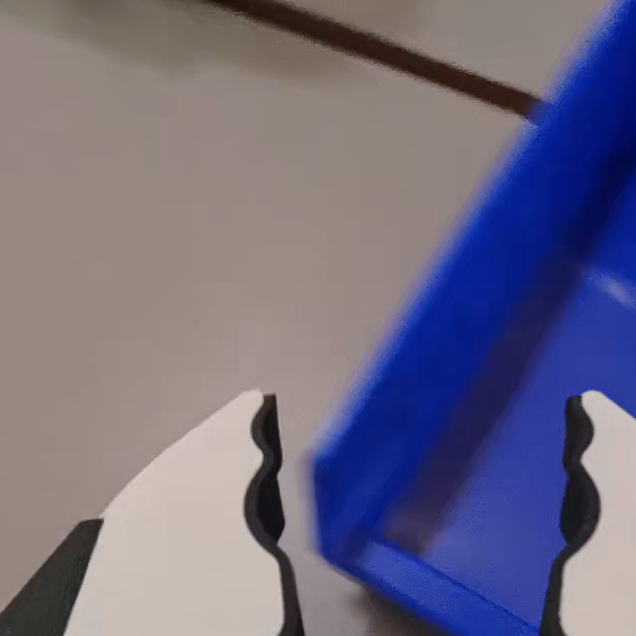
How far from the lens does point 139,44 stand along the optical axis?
1.364 feet

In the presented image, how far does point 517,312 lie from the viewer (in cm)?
29.6

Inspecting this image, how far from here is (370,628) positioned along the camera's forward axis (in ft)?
0.741

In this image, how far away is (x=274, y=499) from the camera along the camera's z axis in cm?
10.3

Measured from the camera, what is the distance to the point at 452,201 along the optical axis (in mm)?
338

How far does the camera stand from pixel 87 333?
314 millimetres

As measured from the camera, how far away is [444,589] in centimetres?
18.5

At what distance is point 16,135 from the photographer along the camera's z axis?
0.384m
